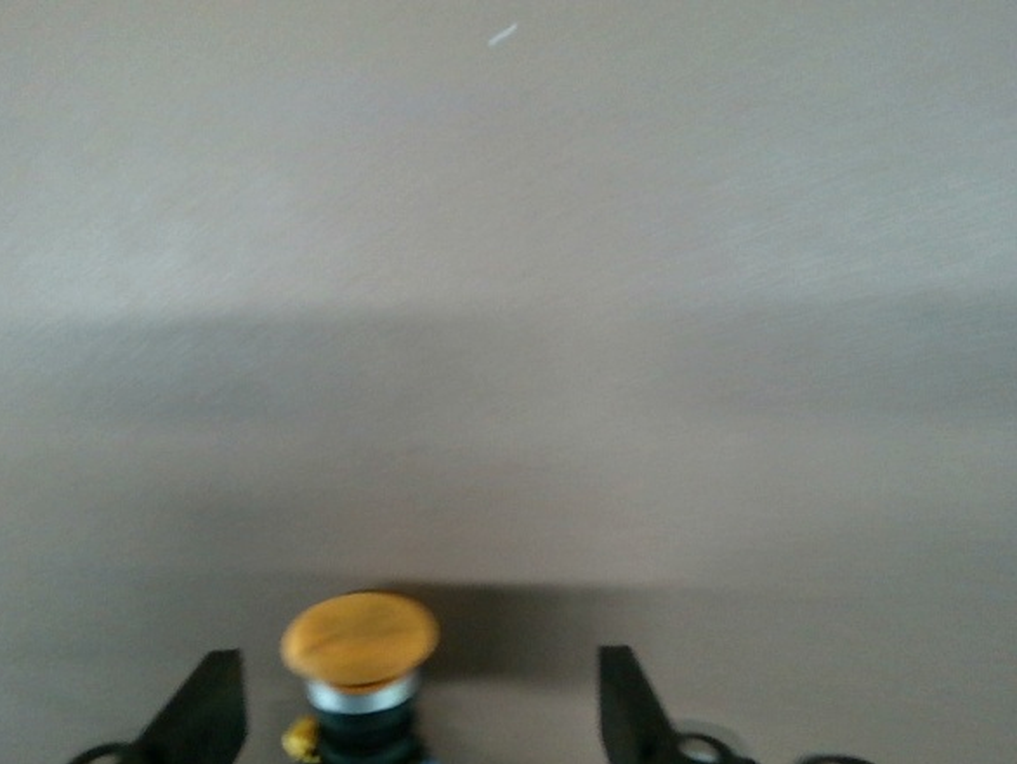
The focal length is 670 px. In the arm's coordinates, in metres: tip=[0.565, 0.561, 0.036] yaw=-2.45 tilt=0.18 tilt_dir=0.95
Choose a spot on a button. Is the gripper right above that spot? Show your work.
Button: pixel (358, 695)
Where the gripper would land: (437, 627)
Gap right in the picture ~ -0.017 m
Gap up in the picture ~ -0.012 m
Picture right, in the arm's axes = (cos(yaw), sin(yaw)) = (cos(-2.45), sin(-2.45)) = (-0.770, -0.638)
Picture up, in the arm's axes = (-sin(yaw), cos(yaw)) = (0.638, -0.770)
Move = gap right * picture right + gap up * picture up = -0.017 * (-0.770, -0.638) + (-0.012) * (0.638, -0.770) = (0.005, 0.020) m
Goal = tip + move = (0.565, 0.561) + (0.005, 0.020) = (0.570, 0.581) m
Length of the move = sqrt(0.005**2 + 0.020**2) = 0.021 m
Lined up (within 0.02 m)? 0.021 >= 0.02, so no
